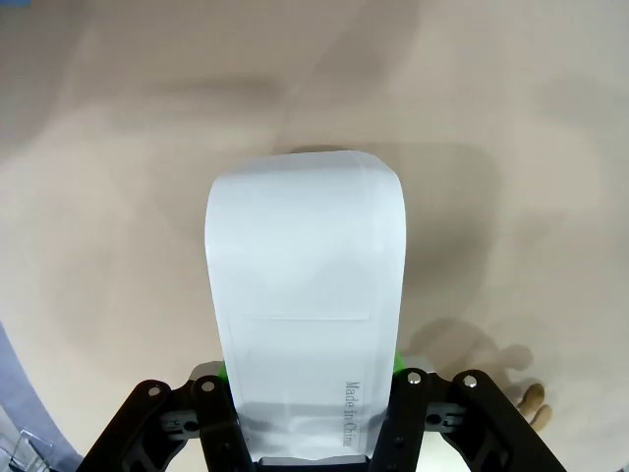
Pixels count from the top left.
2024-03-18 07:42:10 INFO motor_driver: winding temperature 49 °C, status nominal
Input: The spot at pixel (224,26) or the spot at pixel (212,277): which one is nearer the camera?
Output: the spot at pixel (212,277)
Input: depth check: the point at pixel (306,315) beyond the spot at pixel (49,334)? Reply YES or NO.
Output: NO
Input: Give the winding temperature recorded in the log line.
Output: 49 °C
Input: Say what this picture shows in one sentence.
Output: A black gripper holds a smooth white object with rounded corners above a pale beige surface.
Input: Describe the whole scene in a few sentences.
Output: Seen from above, a pale object sits between the two dark jaws of a gripper, over a plain beige surface with soft shadows. A bluish-grey area and something clear show at the lower left, and a small tan, rounded object lies at the lower right.
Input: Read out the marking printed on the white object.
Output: It says "Made in China" in grey letters.
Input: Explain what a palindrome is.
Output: A palindrome is a word or phrase that reads the same forwards and backwards, such as "level".
